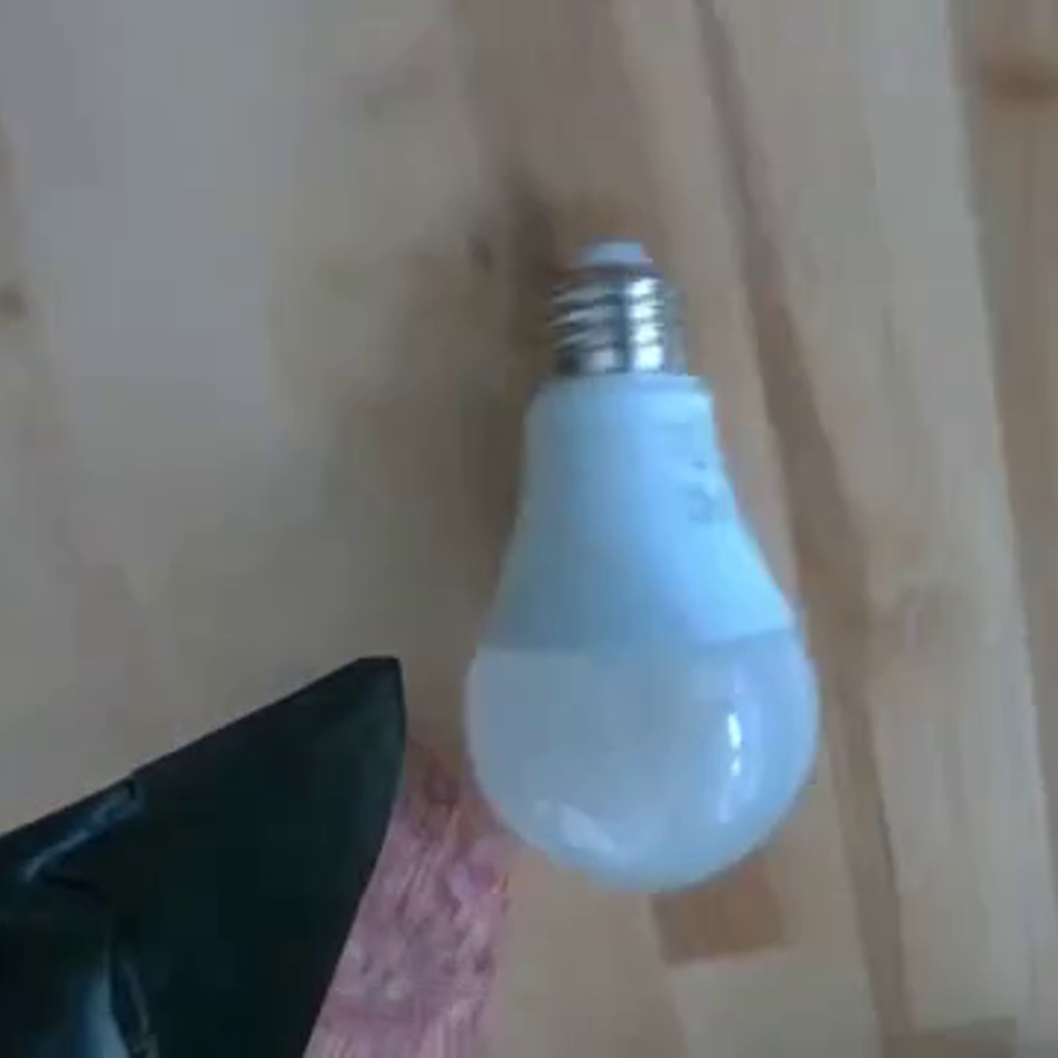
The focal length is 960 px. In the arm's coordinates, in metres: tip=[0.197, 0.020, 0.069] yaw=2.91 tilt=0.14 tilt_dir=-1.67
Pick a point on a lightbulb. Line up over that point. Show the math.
Lightbulb: pixel (642, 621)
Going straight down, the gripper lands at: (730, 596)
Offset right in the picture ~ -0.014 m
Offset up in the picture ~ -0.003 m
Picture right, in the arm's axes = (cos(yaw), sin(yaw)) = (cos(2.91), sin(2.91)) = (-0.973, 0.230)
Picture up, in the arm's axes = (-sin(yaw), cos(yaw)) = (-0.230, -0.973)
Move = offset right * picture right + offset up * picture up = -0.014 * (-0.973, 0.230) + (-0.003) * (-0.230, -0.973) = (0.014, 0.000) m
Target = tip + move = (0.197, 0.020) + (0.014, 0.000) = (0.211, 0.020) m
Distance to move = sqrt(0.014**2 + 0.000**2) = 0.014 m
Lined up before moving (within 0.02 m)? 0.014 < 0.02, so yes
